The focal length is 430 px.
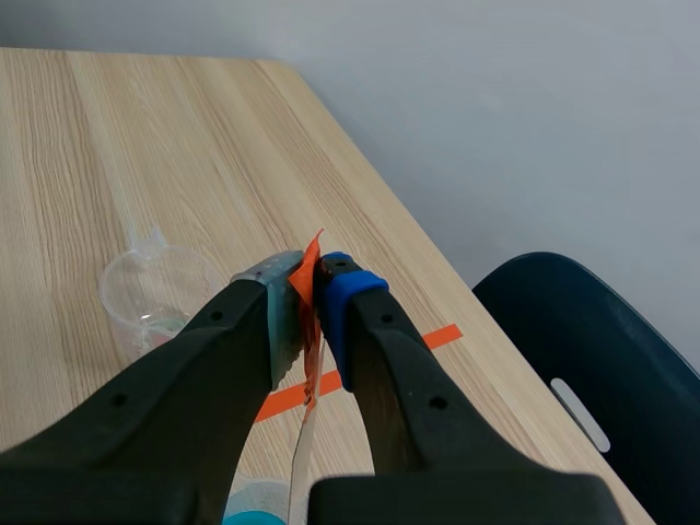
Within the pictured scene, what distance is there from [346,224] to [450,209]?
1.809 ft

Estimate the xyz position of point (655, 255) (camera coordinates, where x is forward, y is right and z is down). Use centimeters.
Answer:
(114.5, 81.0, -1.3)

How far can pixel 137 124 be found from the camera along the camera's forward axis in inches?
24.18

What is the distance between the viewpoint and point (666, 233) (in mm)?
1089

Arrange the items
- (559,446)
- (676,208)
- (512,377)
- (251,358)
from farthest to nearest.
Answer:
(676,208) → (512,377) → (559,446) → (251,358)

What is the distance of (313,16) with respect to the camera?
80.2cm

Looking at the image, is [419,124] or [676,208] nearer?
[419,124]

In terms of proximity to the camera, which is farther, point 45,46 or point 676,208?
point 676,208

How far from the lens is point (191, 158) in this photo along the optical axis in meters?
0.604

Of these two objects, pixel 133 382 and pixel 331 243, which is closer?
pixel 133 382

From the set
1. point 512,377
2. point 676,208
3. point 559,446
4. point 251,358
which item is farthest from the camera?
point 676,208

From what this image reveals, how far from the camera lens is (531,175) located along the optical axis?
1.001 meters

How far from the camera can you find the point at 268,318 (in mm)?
105

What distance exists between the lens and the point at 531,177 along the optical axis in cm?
100.3

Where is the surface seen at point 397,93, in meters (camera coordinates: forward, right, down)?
(0.892, 0.086, -0.348)

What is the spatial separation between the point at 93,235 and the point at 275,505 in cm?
35.2

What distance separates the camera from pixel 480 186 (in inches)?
40.90

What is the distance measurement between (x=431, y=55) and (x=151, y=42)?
0.563 m

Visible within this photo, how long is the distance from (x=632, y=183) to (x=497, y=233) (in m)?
0.328

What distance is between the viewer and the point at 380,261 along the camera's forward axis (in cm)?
58.5

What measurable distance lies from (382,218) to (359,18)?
42.0 centimetres

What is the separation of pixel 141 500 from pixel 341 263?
0.270 ft

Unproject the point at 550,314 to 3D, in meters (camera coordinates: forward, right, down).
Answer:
(0.596, 0.272, 0.076)
